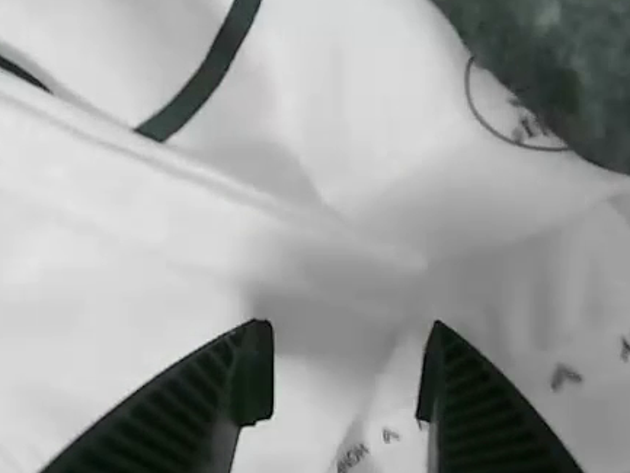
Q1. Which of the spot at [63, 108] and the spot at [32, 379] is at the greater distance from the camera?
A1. The spot at [32, 379].

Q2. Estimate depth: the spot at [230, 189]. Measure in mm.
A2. 134 mm.

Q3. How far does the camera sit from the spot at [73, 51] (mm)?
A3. 132 mm.

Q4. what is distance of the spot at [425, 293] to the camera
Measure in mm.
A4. 138 mm.

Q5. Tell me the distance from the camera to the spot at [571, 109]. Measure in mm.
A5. 137 mm.

